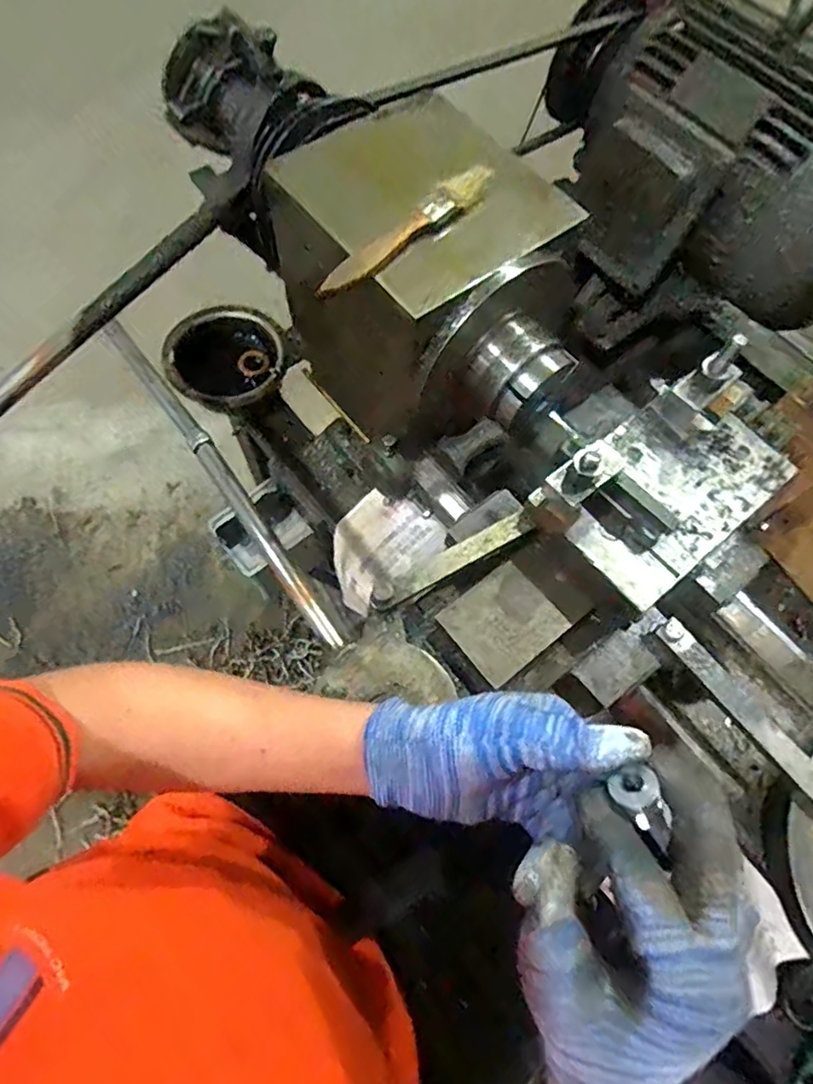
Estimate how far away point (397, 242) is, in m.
0.373
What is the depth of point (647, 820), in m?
0.246
